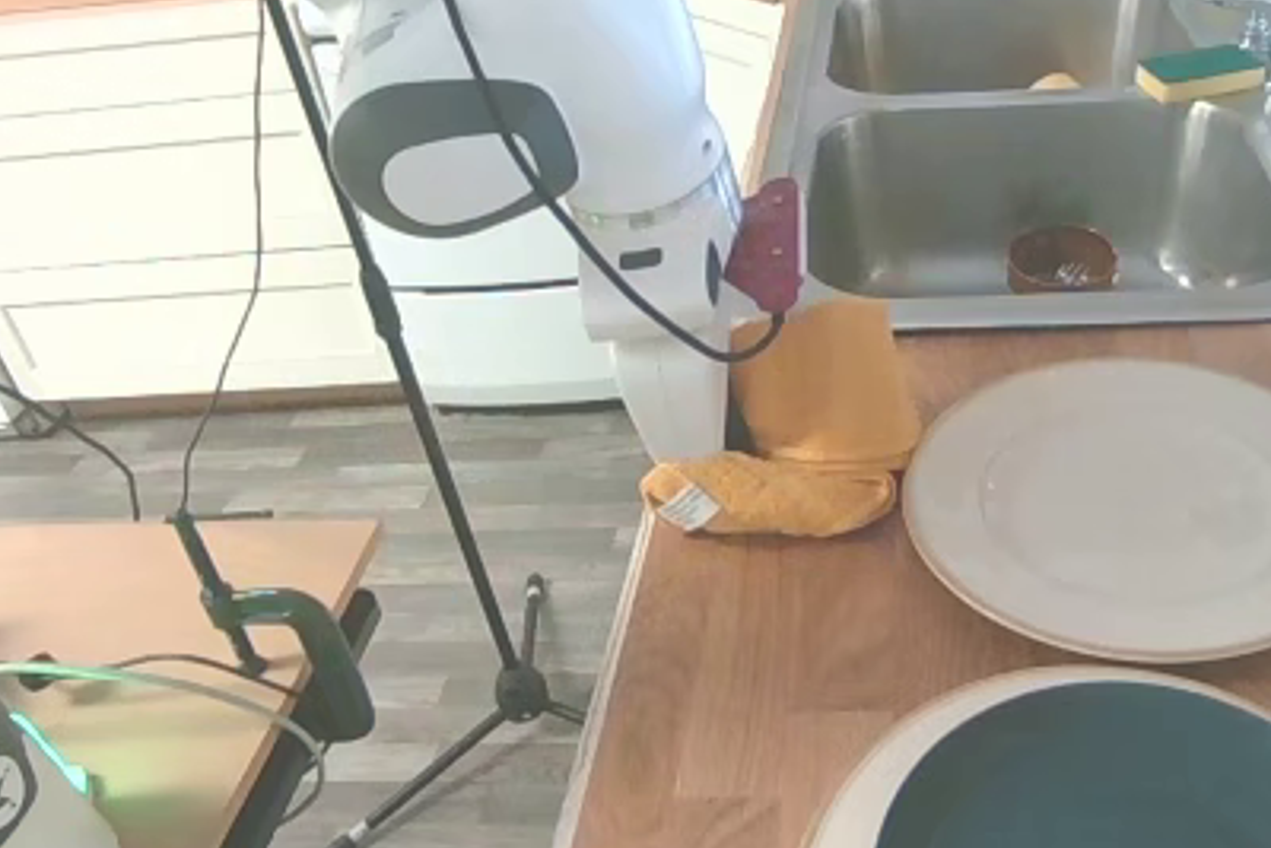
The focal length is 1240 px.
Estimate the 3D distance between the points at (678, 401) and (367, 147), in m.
0.186
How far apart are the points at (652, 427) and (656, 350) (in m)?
0.043
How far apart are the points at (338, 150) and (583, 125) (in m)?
0.109
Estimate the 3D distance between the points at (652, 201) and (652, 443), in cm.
12.3
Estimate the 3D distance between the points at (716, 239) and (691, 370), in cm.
6.6
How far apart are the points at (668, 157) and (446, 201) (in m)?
0.104
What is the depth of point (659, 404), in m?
0.612
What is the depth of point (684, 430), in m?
0.621
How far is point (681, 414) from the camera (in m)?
0.615
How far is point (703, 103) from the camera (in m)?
0.595
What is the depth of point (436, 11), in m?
0.550
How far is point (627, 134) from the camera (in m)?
0.570
